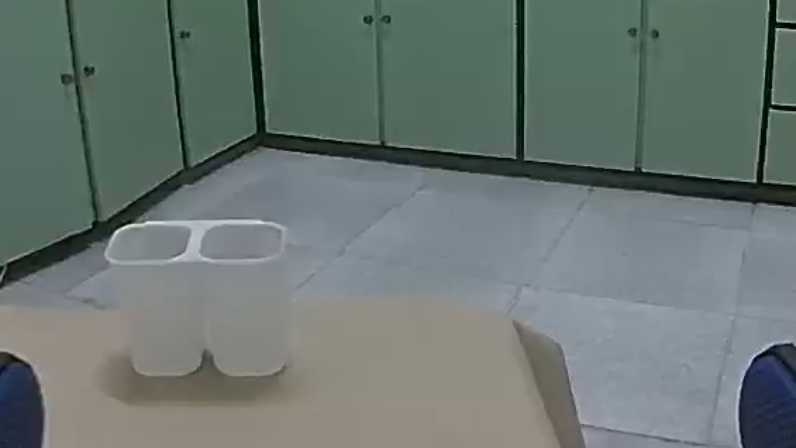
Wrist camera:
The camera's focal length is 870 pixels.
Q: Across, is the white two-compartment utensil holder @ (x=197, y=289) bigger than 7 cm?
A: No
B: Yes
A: B: Yes
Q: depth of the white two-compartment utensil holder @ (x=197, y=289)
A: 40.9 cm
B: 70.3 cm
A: B: 70.3 cm
